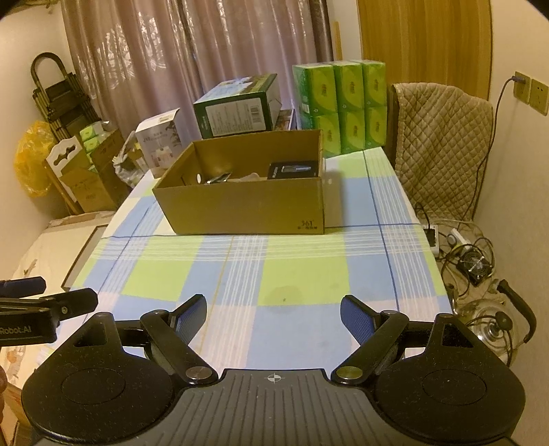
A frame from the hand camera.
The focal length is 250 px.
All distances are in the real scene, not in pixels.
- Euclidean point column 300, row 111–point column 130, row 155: 1028 mm
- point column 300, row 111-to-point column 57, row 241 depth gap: 499 mm
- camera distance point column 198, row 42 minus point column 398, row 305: 843 mm
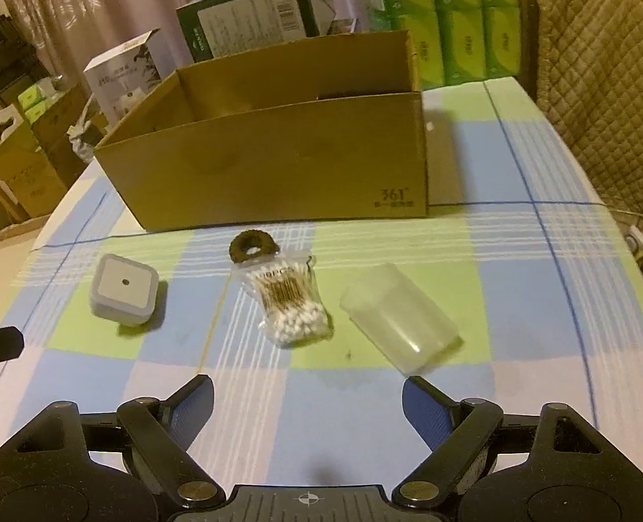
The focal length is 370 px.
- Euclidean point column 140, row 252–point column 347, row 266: 249 mm
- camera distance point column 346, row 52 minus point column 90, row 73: -98 mm
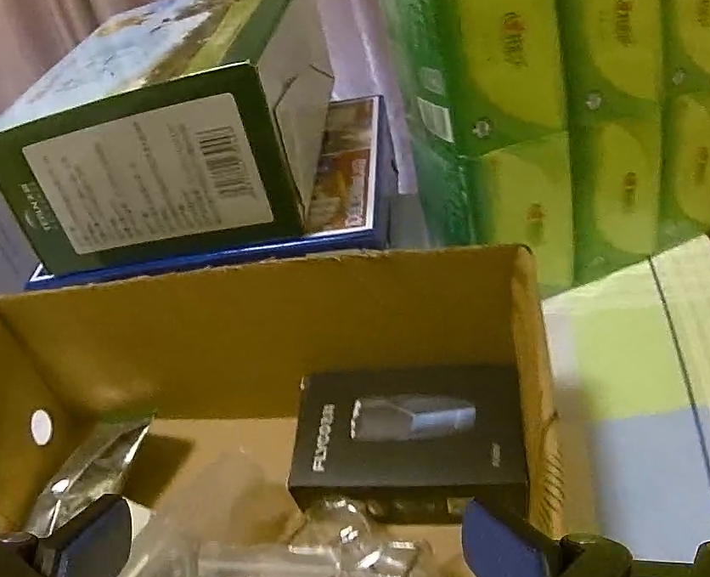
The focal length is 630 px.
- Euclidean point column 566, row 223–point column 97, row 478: 352 mm
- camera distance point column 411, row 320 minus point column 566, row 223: -84 mm
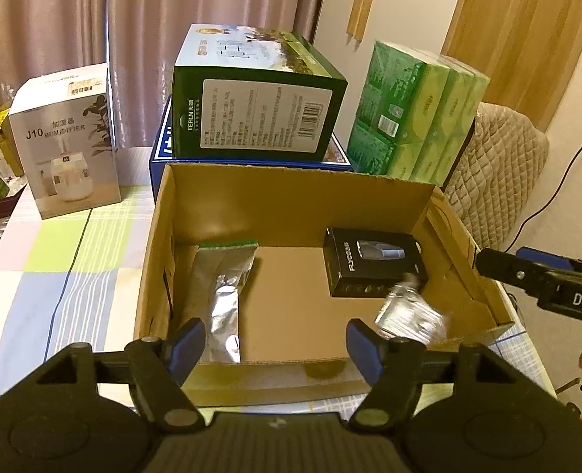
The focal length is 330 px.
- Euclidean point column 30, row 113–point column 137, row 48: 1056 mm
